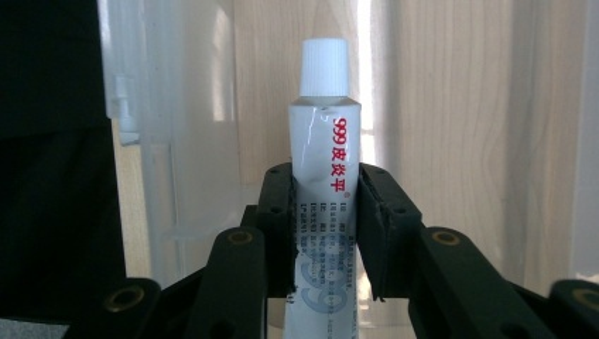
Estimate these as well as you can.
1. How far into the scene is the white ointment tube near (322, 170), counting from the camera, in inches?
roughly 3.6 inches
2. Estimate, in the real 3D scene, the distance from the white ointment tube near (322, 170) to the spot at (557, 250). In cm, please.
roughly 19.0 centimeters
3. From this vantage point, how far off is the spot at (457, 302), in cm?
roughly 5.4 centimeters
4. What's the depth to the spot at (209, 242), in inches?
roughly 7.4 inches
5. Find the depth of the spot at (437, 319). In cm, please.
roughly 6.3 centimeters
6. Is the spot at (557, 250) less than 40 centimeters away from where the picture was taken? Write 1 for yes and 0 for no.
1
